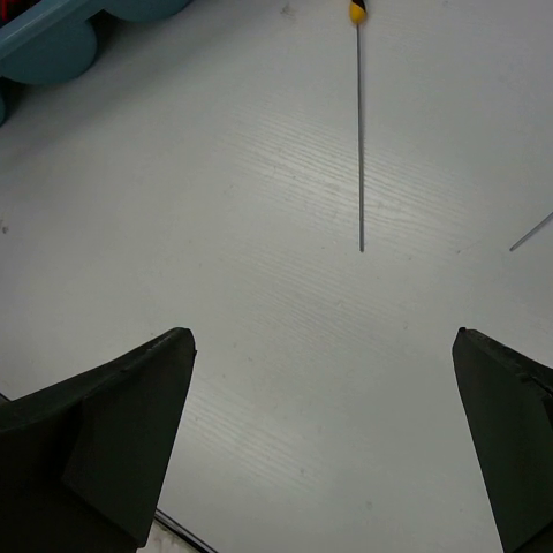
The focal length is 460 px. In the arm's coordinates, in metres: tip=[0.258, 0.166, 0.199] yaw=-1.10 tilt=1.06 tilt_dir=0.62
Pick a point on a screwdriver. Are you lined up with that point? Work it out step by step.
Screwdriver: pixel (360, 20)
Where the gripper would land if it went straight down: (392, 351)
Offset right in the picture ≈ -0.019 m
Offset up in the picture ≈ 0.279 m
Picture right, in the arm's axes = (cos(yaw), sin(yaw)) = (cos(-1.10), sin(-1.10)) = (0.454, -0.891)
Picture up, in the arm's axes = (-sin(yaw), cos(yaw)) = (0.891, 0.454)
Move = offset right × picture right + offset up × picture up = -0.019 × (0.454, -0.891) + 0.279 × (0.891, 0.454) = (0.240, 0.144) m
Goal = tip + move = (0.258, 0.166) + (0.240, 0.144) = (0.498, 0.310) m
Length of the move = √(0.240² + 0.144²) = 0.280 m
Lined up (within 0.02 m)? 0.280 ≥ 0.02, so no
